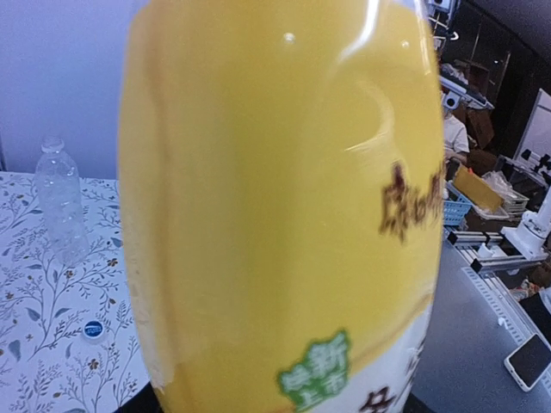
The scene depth at the spot at pixel (516, 298) is 51cm.
The spot at pixel (505, 120) has a depth from the camera of 314cm.
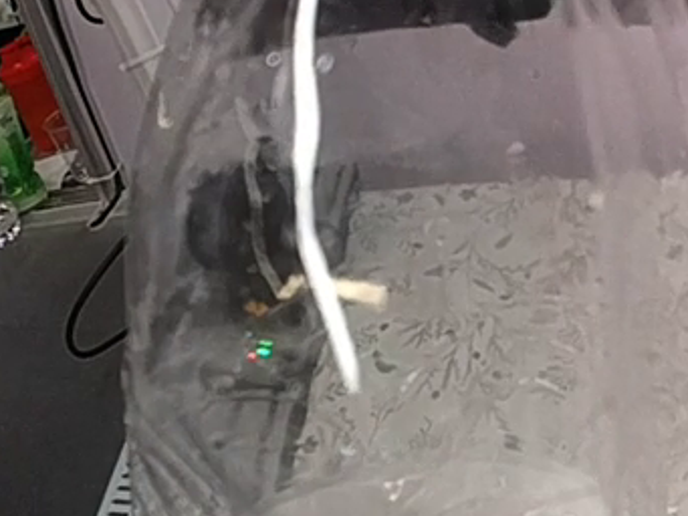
The scene depth at the spot at pixel (27, 19) is 66cm.
The spot at pixel (33, 267) has a depth from the camera of 74cm.
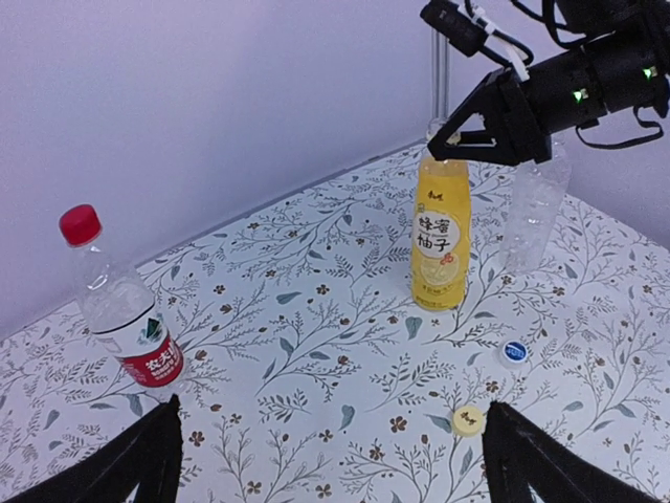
The scene depth at the spot at pixel (58, 323) is 44cm.
The spot at pixel (514, 297) has a depth from the camera of 41cm.
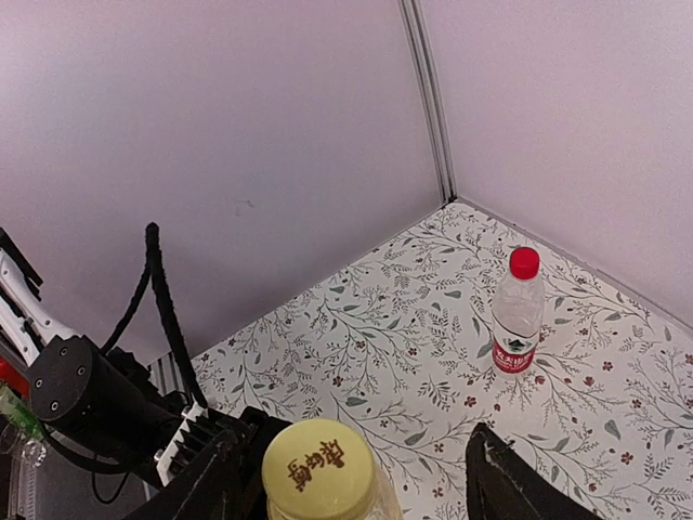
The scene depth at the spot at pixel (314, 205) is 74cm.
The spot at pixel (188, 107) has a depth from the camera of 54cm.
